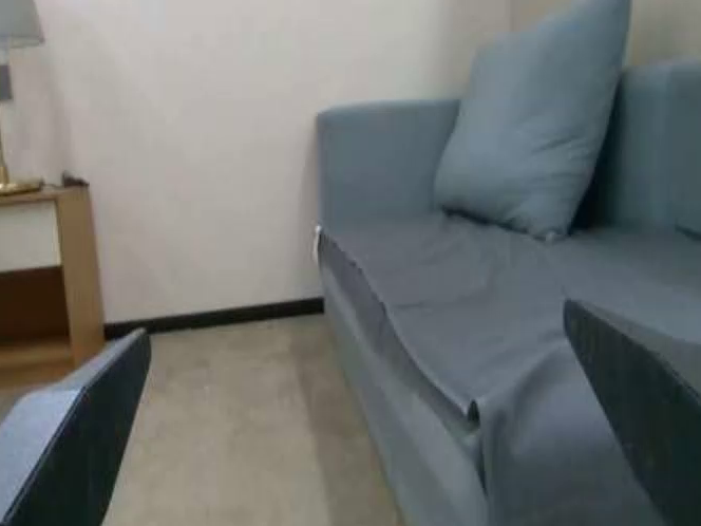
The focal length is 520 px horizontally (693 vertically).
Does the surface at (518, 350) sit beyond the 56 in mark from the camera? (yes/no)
No

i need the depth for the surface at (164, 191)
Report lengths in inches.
Somewhere near 73.0 in.

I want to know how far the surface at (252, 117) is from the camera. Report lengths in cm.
Its depth is about 188.6 cm.

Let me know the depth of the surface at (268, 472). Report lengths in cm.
Approximately 107.7 cm.

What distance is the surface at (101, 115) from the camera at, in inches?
Roughly 70.2 in.

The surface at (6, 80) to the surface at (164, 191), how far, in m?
The distance is about 0.589 m.

